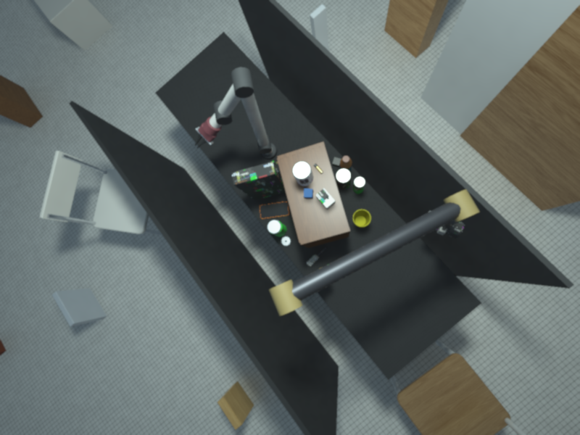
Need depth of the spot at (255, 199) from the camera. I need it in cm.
About 160 centimetres

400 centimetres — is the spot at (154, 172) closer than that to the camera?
Yes

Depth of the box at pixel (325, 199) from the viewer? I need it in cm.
About 122 centimetres

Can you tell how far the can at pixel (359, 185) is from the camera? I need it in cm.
About 141 centimetres

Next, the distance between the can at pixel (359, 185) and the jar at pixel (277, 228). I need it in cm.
About 43 centimetres

